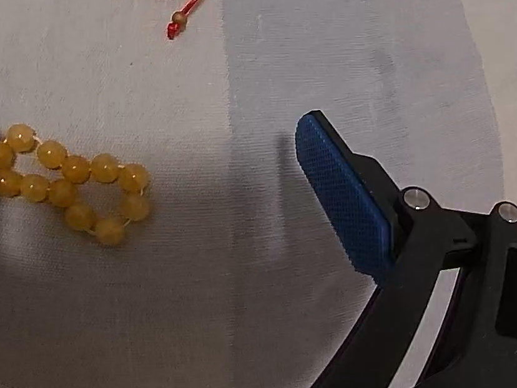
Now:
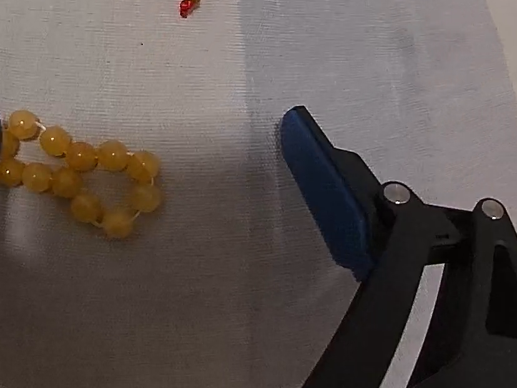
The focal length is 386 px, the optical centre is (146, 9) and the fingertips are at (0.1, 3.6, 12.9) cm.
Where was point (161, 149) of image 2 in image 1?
[150, 163]
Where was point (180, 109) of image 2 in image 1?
[168, 126]
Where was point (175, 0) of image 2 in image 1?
[162, 23]
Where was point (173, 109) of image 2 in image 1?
[162, 126]
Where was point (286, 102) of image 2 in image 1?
[267, 120]
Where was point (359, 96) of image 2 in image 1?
[337, 114]
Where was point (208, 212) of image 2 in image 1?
[194, 222]
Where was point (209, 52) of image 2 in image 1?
[195, 73]
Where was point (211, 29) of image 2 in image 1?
[197, 51]
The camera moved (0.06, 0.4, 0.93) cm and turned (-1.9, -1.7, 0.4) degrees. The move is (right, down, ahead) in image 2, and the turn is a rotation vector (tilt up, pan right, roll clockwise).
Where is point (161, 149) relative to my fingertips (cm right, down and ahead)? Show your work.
In image 1: (150, 163)
Lens distortion: small
With the camera's turn undone = (150, 163) rotated by (1.9, 1.7, -0.4) degrees = (162, 148)
Shift in x = 162 - 161 = 1 px, too small to triangulate
Depth by eye ≈ 12.2 cm
Right of the camera ≈ 0.5 cm
Down from the camera ≈ 4.6 cm
From the fingertips = (right, down, depth) - fingertips = (0.5, 4.6, 12.2) - (0.1, 3.6, 12.9) = (0.4, 1.0, -0.7) cm
Is that point where the fingertips would close? yes
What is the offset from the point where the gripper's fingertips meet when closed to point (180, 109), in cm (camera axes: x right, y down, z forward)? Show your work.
In image 1: (168, 126)
Lens distortion: small
With the camera's turn undone = (168, 126) rotated by (1.9, 1.7, -0.4) degrees = (180, 112)
Shift in y = 112 - 109 = 3 px, too small to triangulate
Depth by eye ≈ 12.9 cm
Right of the camera = (x - centre x) · depth / focal length = (180 - 146) · 12.9 / 386 = 1.1 cm
Down from the camera = (y - centre y) · depth / focal length = (109 - 9) · 12.9 / 386 = 3.3 cm
From the fingertips = (right, down, depth) - fingertips = (1.1, 3.3, 12.9) - (0.1, 3.6, 12.9) = (1.0, -0.3, 0.0) cm
Is that point where the fingertips would close? yes
